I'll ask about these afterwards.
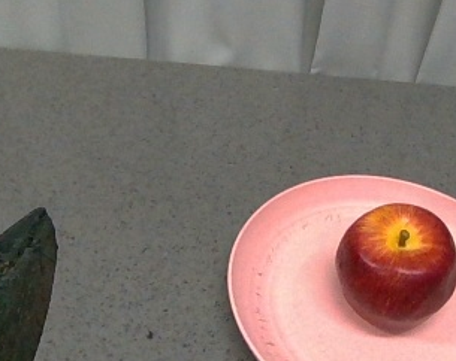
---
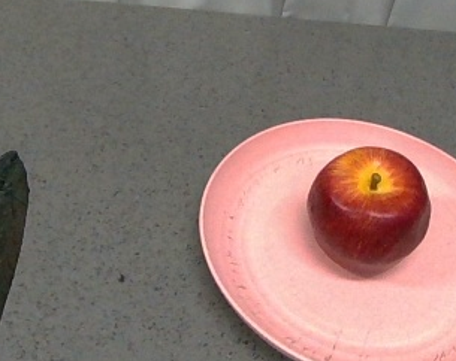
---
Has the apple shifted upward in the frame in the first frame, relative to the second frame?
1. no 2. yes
1
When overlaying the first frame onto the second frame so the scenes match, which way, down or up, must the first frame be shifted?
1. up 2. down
1
